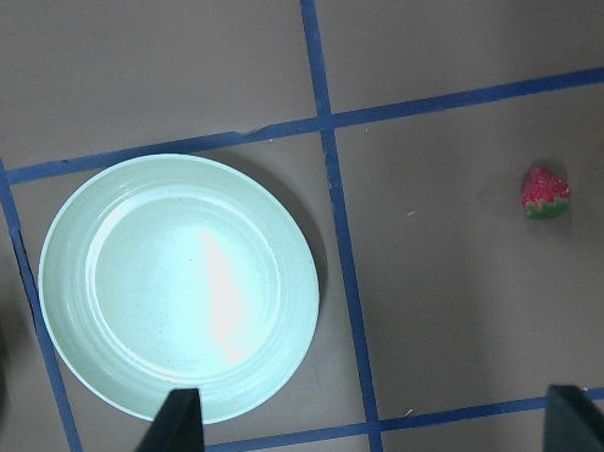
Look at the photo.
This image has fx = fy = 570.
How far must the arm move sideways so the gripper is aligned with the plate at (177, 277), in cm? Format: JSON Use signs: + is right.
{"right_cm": -13.1}

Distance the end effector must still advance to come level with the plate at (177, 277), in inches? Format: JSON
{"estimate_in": 10.2}

